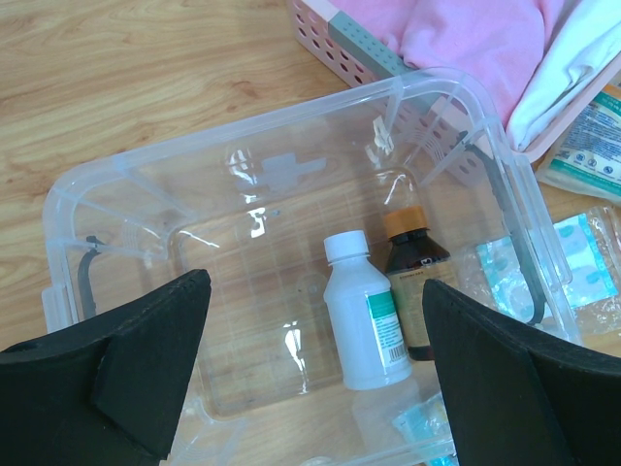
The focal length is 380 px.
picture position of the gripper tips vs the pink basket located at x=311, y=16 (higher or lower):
Lower
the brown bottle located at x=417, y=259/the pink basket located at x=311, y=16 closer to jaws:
The brown bottle
